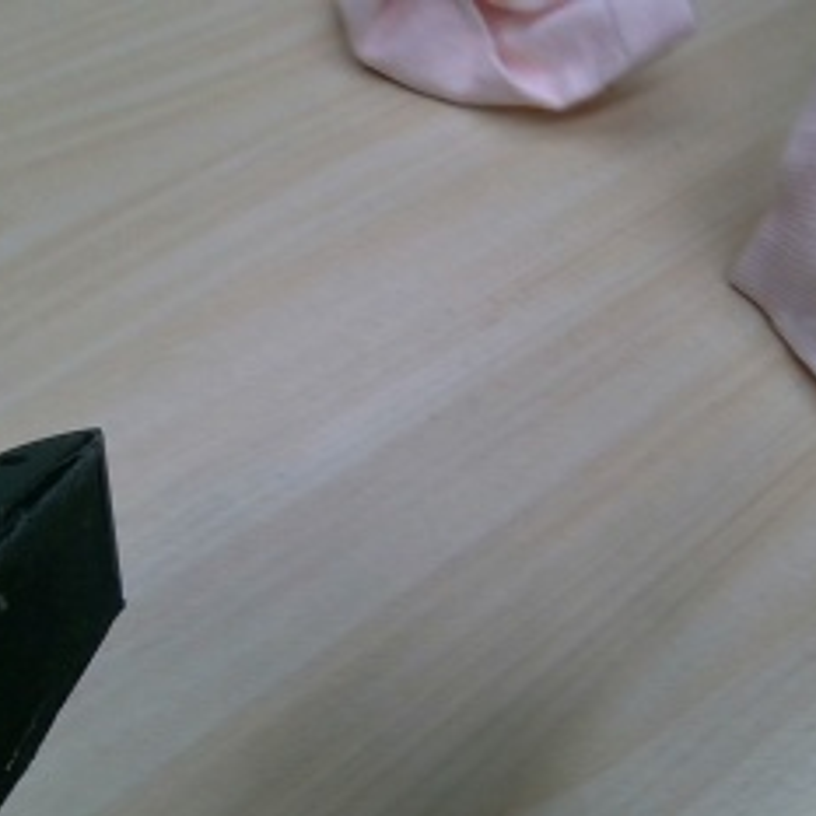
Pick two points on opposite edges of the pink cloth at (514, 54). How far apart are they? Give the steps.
Physical size ≈ 8.4 cm
Opposite edges: (355, 54), (660, 54)
Apparent size = 660 - 355 = 305 px
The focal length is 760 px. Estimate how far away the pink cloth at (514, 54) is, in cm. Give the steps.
Distance = focal length · physical size / apparent size = 760 · 8.4 / 305 = 20.9 cm
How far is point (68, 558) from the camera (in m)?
0.081
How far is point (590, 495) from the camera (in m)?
0.157
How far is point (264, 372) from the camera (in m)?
0.167
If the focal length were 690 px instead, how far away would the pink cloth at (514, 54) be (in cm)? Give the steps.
Distance = focal length · physical size / apparent size = 690 · 8.4 / 305 = 19.0 cm
